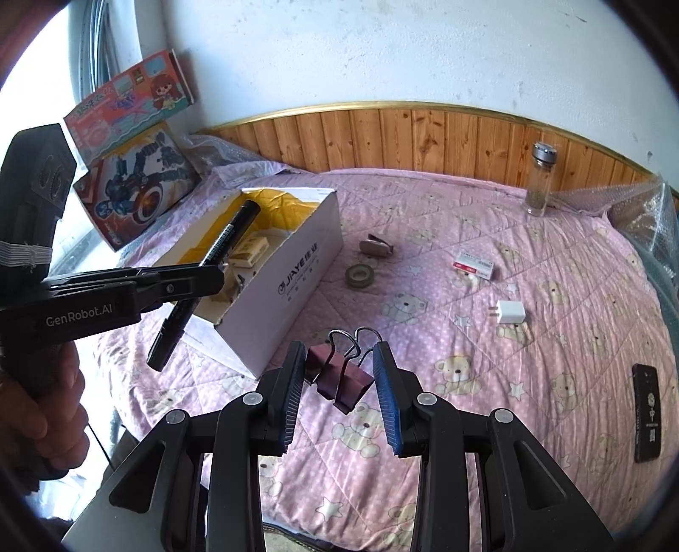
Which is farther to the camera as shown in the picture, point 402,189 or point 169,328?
point 402,189

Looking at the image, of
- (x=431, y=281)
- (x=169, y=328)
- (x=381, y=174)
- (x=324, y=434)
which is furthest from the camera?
(x=381, y=174)

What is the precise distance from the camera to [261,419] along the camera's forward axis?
0.073m

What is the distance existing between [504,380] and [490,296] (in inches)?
5.74

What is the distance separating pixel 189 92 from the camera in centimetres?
71.5

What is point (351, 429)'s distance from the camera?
26.2cm

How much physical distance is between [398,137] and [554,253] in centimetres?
51.1

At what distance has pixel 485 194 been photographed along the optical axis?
0.601 m

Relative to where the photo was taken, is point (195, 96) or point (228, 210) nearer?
point (228, 210)

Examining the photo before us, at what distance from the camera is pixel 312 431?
0.265m

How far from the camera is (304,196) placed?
46.2 cm

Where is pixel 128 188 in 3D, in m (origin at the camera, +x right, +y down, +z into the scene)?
(-0.730, -0.328, 0.663)

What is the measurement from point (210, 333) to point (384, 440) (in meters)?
0.226

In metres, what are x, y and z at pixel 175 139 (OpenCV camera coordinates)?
(-0.627, -0.554, 0.769)

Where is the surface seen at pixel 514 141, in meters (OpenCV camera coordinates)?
(0.474, -0.373, 0.502)

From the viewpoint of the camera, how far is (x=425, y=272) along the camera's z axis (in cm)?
42.4

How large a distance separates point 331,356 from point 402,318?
262 millimetres

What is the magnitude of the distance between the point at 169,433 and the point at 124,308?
5.7 centimetres

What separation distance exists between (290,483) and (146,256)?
2.320 ft

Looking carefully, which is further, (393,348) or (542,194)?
(542,194)

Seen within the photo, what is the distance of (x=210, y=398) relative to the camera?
304 millimetres

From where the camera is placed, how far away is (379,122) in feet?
2.089

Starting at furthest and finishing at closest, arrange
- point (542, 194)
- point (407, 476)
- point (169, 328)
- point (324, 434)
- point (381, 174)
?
point (381, 174), point (542, 194), point (324, 434), point (407, 476), point (169, 328)
